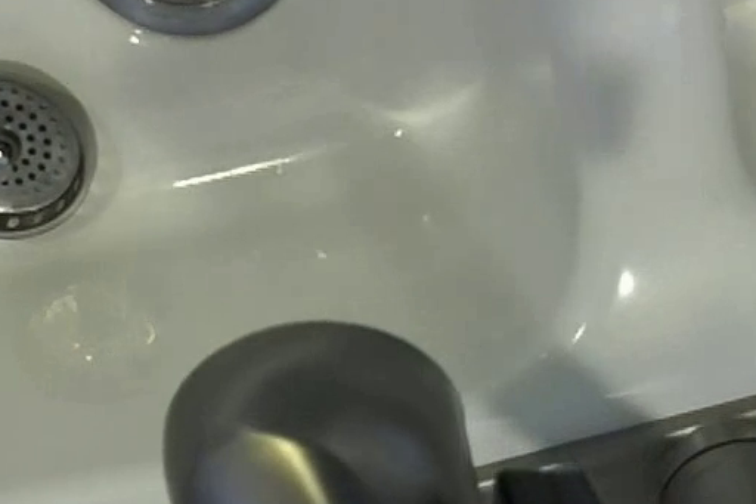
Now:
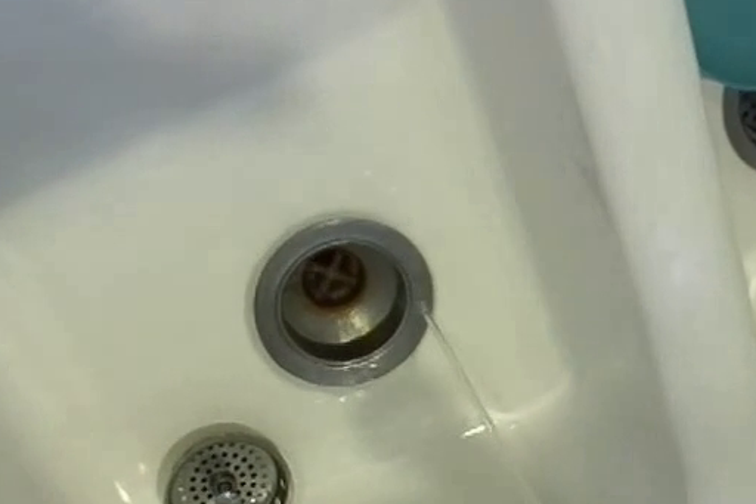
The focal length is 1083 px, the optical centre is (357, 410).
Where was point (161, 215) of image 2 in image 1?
out of view
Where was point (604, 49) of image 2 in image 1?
out of view
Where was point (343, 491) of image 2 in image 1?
[167, 183]
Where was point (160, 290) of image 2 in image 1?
out of view
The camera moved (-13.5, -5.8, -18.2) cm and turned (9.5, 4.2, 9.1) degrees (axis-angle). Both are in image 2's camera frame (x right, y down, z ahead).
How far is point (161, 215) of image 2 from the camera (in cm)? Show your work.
Same point in image 1: out of view, so can't triangulate
Estimated depth ≈ 62.6 cm
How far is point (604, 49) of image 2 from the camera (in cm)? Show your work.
Same point in image 1: out of view, so can't triangulate
Estimated depth ≈ 45.5 cm
